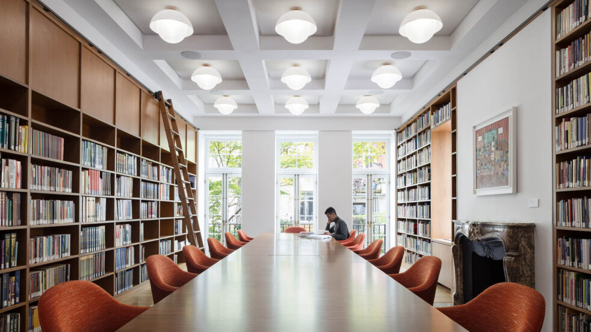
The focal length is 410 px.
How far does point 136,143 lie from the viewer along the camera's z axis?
22.1ft

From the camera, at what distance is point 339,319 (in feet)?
6.02

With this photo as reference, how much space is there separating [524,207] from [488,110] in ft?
4.92

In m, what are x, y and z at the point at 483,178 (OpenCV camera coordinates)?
(2.47, 0.17, 5.39)

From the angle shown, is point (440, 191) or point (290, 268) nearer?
point (290, 268)

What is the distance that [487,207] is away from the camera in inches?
210

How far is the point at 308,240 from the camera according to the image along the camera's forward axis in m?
6.12

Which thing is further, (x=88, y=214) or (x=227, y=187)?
(x=227, y=187)

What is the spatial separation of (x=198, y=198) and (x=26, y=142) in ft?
22.5

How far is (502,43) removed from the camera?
4.95 metres

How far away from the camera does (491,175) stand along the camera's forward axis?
5148 millimetres

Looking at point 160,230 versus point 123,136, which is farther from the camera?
point 160,230

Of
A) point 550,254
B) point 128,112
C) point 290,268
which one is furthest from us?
point 128,112

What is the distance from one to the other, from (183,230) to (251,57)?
464cm

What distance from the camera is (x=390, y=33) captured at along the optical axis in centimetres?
588

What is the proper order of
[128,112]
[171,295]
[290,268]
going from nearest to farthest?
[171,295]
[290,268]
[128,112]

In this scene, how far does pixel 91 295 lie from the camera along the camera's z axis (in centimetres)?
225

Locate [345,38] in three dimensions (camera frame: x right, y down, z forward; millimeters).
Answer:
(670, -1697, 5480)

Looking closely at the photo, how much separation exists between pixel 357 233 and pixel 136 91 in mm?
6807

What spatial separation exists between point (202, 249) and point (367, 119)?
5.24m

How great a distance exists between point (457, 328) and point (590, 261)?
7.85 ft

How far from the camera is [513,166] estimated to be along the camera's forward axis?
4578mm

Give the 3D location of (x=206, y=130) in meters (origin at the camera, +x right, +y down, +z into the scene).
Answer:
(-2.29, -0.92, 10.62)
